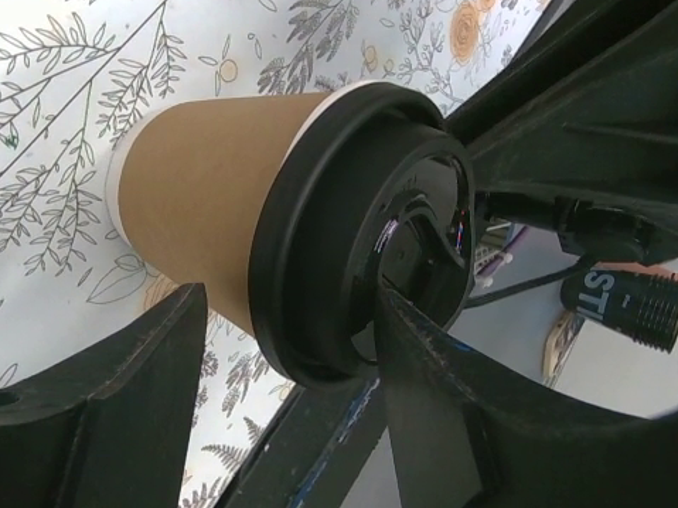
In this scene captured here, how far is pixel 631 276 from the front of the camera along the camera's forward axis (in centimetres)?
69.7

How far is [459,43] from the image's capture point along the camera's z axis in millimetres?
366

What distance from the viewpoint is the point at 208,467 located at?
27.7 cm

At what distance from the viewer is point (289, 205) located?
0.12m

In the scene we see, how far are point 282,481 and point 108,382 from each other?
0.28 meters

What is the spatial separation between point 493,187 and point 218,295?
92mm

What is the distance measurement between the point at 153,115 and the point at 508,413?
0.17 metres

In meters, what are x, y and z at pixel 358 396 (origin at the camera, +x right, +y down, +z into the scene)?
(0.013, 0.097, 0.384)

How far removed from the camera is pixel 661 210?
0.18m

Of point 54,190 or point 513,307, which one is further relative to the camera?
point 513,307

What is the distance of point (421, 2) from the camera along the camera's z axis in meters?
0.32

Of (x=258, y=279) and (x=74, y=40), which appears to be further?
(x=74, y=40)

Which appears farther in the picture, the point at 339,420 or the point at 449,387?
the point at 339,420

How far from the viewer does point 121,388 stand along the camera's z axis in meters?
0.08

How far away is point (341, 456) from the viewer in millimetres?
384

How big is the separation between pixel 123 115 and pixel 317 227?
0.10 meters

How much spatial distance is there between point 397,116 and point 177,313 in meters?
0.08

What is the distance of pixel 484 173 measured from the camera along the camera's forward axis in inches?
6.88

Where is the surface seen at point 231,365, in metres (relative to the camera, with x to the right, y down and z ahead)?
(-0.053, 0.054, 0.270)

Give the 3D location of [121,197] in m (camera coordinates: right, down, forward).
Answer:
(-0.074, -0.019, 0.182)

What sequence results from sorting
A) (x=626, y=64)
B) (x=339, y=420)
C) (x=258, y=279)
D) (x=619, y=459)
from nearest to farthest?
(x=619, y=459)
(x=258, y=279)
(x=626, y=64)
(x=339, y=420)

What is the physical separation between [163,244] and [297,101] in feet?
0.20

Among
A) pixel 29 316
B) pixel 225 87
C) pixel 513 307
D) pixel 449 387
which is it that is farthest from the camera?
pixel 513 307
